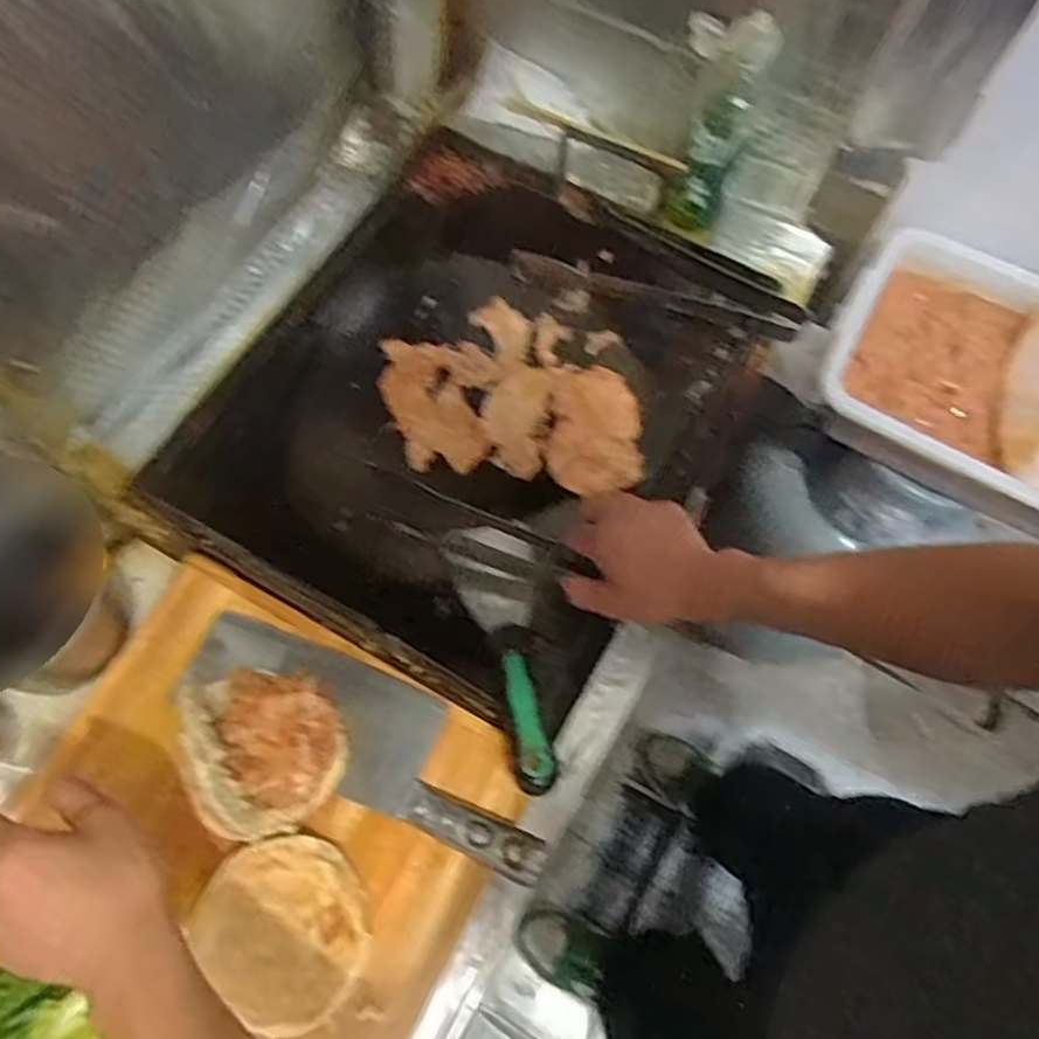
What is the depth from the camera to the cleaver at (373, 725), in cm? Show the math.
Edges: (186, 668), (544, 844)
Actual size parallel to the image plane ≈ 30.1 cm
Size in pixels = sqrt((544 - 186)^2 + (844 - 668)^2) = 399 px
Focal length ≈ 790 px
Depth = focal length * actual size / size in pixels = 790 * 30.1 / 399 = 59.6 cm
